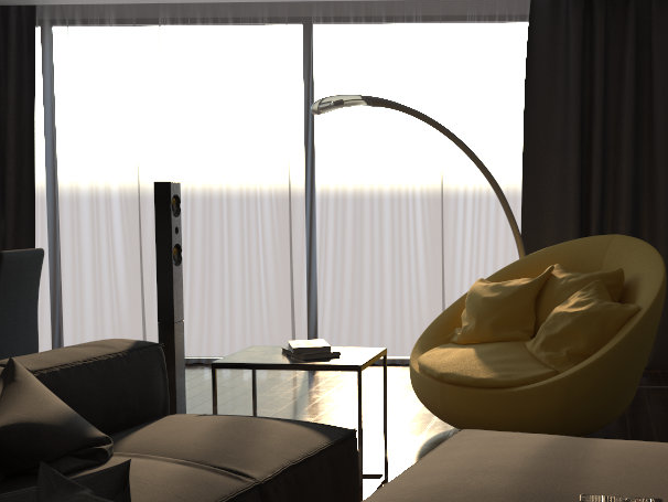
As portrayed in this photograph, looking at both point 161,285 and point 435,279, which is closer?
point 161,285

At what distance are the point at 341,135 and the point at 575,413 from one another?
3.38 metres

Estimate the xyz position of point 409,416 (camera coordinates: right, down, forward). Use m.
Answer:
(0.42, 0.91, 5.34)

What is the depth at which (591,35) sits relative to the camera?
635 centimetres

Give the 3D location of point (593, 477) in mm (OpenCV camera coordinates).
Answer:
(697, 611, 2541)

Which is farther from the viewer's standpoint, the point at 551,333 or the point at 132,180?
the point at 132,180

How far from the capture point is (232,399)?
235 inches

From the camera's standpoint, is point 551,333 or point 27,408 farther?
point 551,333

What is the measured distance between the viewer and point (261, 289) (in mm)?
7187

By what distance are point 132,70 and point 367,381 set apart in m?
2.82

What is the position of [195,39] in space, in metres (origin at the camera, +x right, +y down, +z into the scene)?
(-0.96, -1.50, 7.12)

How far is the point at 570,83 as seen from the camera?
6.31 metres

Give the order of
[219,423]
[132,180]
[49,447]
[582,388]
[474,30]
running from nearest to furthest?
[49,447]
[219,423]
[582,388]
[474,30]
[132,180]

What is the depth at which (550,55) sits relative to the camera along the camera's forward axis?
21.0 feet

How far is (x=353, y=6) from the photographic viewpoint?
6.97m

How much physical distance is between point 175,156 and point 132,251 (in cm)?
76

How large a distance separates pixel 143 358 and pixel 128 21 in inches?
164

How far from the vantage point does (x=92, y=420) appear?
132 inches

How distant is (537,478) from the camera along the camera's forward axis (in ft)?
8.41

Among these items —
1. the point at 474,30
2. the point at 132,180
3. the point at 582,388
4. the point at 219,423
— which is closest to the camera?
the point at 219,423

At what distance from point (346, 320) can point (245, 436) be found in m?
3.91

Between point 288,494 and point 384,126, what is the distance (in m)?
4.33

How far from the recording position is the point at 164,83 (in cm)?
716
